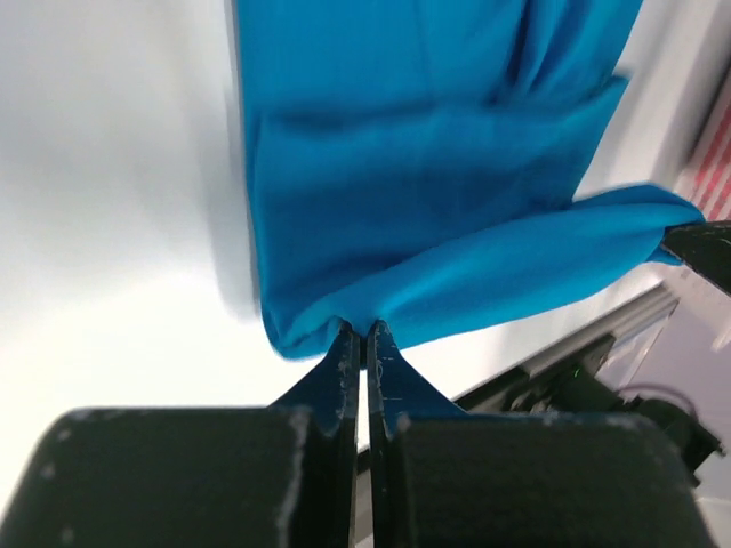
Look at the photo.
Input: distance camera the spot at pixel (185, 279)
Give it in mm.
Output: 179 mm
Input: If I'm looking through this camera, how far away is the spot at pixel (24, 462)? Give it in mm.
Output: 178 mm
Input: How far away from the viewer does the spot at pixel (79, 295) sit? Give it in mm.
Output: 157 mm
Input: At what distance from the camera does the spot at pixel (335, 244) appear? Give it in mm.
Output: 205 mm
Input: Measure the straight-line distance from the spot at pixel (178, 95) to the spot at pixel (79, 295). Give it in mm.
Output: 79 mm
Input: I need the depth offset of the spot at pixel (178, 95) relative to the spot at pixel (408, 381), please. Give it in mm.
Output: 52 mm
